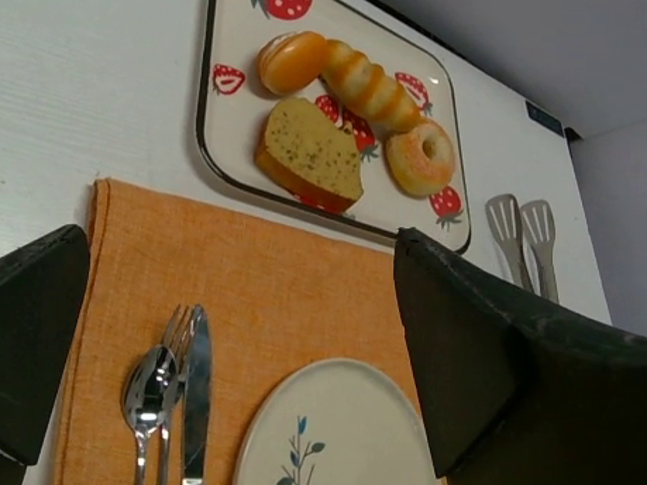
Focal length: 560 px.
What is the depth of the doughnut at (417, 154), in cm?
58.5
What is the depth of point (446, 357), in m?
0.11
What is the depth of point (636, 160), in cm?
87.1
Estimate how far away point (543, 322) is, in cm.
8.4
